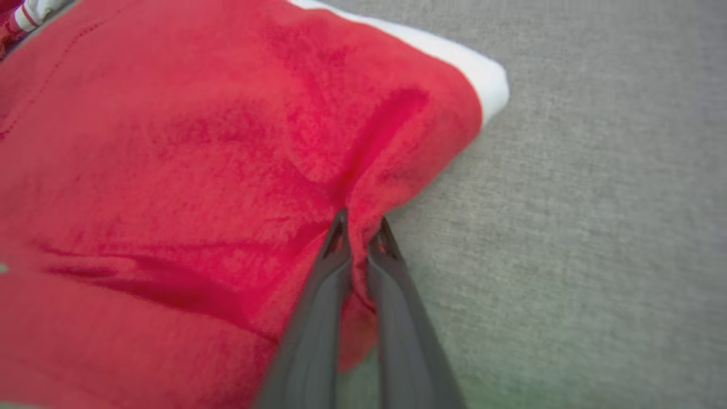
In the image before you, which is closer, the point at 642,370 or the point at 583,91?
the point at 642,370

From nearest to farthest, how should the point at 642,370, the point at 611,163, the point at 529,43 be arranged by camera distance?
the point at 642,370 → the point at 611,163 → the point at 529,43

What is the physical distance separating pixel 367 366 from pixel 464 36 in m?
0.14

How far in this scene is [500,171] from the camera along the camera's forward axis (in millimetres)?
101

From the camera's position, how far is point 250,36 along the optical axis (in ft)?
0.46

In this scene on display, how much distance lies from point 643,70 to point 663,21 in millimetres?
35

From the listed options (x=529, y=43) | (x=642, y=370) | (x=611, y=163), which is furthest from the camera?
(x=529, y=43)

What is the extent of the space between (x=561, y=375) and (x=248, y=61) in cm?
17.6

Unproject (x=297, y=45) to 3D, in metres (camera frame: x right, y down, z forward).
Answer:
(-0.029, -0.072, 0.127)

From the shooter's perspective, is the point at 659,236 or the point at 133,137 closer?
the point at 659,236

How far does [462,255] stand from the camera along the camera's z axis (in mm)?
94

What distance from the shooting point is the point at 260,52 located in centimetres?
13.5

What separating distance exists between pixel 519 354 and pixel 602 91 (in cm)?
10.4

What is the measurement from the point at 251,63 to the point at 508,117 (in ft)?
0.39

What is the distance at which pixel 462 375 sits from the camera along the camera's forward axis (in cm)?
8.3

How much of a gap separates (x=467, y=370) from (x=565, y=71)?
4.74 inches

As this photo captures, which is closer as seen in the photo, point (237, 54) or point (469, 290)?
point (469, 290)

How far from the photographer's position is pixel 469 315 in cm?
8.8

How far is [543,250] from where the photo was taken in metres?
0.09

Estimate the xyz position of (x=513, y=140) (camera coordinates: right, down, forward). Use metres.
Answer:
(0.057, -0.023, 0.104)

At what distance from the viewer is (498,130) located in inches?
4.19

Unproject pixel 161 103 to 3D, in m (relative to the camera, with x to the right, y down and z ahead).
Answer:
(-0.097, -0.047, 0.131)

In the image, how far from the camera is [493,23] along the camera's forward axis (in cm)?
12.7
